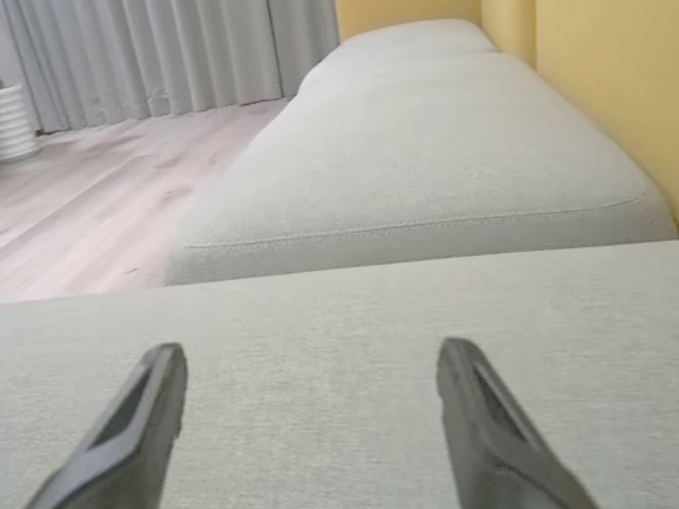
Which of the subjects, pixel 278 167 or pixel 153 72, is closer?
pixel 278 167

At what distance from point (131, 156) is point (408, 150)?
2468 millimetres

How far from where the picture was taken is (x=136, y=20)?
150.71 inches

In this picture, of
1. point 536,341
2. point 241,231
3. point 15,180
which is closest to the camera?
point 536,341

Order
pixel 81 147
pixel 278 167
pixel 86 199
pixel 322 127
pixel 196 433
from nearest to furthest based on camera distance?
pixel 196 433
pixel 278 167
pixel 322 127
pixel 86 199
pixel 81 147

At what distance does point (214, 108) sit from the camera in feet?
13.057

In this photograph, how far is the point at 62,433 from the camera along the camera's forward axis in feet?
1.001

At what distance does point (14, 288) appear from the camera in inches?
62.16

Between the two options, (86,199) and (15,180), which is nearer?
(86,199)

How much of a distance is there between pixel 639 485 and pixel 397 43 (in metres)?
2.029

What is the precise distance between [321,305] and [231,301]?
0.072 m

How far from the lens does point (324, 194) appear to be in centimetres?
72.2

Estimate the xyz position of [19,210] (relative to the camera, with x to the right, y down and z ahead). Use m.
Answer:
(-1.219, -0.168, 2.322)

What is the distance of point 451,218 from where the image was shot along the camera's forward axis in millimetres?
652

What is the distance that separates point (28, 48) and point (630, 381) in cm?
443.3

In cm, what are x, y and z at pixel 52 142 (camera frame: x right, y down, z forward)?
(-173.1, -67.5, 372.2)

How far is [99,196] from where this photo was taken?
232.5 centimetres

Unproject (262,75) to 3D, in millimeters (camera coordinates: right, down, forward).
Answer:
(-475, -1088, 3893)

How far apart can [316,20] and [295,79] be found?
0.345 metres

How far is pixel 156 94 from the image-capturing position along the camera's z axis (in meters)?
3.986

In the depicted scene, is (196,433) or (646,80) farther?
(646,80)

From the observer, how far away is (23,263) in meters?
1.747

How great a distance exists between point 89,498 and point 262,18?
3979 millimetres
